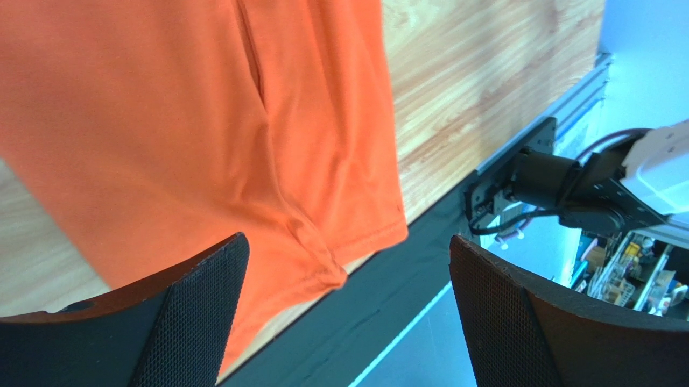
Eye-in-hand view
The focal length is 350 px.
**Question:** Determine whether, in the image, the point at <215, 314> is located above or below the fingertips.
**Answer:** below

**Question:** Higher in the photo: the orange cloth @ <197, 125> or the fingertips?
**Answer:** the orange cloth @ <197, 125>

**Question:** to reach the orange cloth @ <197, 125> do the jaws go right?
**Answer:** nope

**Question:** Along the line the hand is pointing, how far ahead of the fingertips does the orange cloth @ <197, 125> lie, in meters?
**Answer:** 0.058

